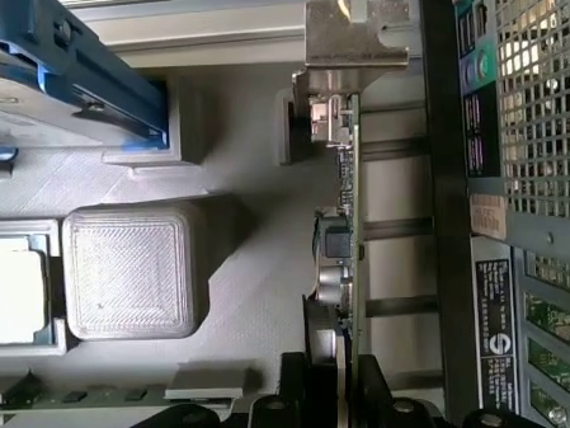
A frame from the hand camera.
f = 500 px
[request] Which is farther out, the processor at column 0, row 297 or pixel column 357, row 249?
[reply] processor at column 0, row 297
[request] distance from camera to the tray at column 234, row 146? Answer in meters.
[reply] 0.248
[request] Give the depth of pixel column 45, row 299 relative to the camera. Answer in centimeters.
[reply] 23.5
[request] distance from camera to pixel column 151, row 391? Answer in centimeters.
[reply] 24.1
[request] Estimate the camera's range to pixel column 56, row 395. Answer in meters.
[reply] 0.241
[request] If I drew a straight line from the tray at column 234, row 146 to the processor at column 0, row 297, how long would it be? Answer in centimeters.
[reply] 13.2
